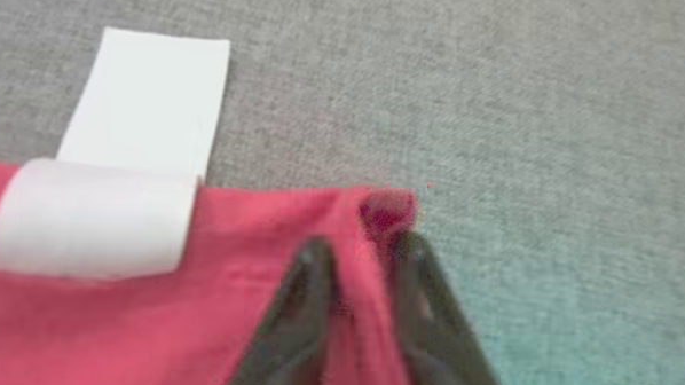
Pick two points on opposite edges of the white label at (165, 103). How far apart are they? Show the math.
Actual size ~ 2.6 cm
Opposite edges: (83, 92), (220, 111)
Size in pixels = sqrt((220 - 83)**2 + (111 - 92)**2) = 138 px
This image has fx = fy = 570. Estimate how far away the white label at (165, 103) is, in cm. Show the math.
Depth = focal length * actual size / size in pixels = 570 * 2.6 / 138 = 10.7 cm
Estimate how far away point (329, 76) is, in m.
0.119
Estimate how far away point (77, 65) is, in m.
0.109
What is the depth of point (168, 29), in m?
0.117
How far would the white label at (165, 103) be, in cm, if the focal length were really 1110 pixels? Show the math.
Depth = focal length * actual size / size in pixels = 1110 * 2.6 / 138 = 20.9 cm
